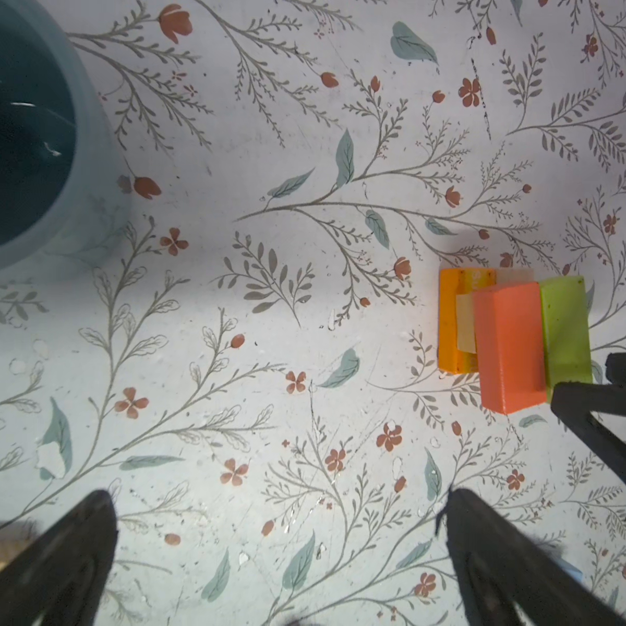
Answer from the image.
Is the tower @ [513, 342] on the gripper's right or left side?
right

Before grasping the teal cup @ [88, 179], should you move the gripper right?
No

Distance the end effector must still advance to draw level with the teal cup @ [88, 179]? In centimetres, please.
4.0

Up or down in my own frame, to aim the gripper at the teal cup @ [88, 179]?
up

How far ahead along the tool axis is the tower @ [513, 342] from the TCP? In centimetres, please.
8.8

